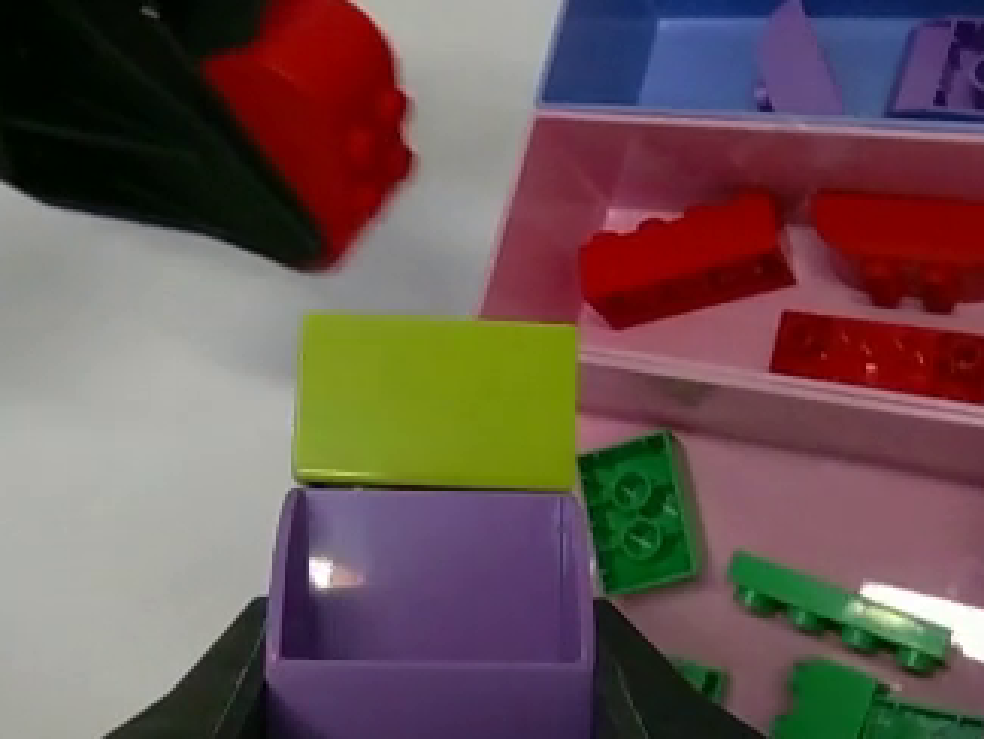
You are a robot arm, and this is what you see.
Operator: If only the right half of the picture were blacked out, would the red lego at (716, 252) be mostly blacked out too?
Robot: Yes
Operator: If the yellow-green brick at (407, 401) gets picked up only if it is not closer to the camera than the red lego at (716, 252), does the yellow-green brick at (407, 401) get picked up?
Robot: No
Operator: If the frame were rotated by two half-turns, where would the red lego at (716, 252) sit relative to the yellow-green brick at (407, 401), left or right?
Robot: Right
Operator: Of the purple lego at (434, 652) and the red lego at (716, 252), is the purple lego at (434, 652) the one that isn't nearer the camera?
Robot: No
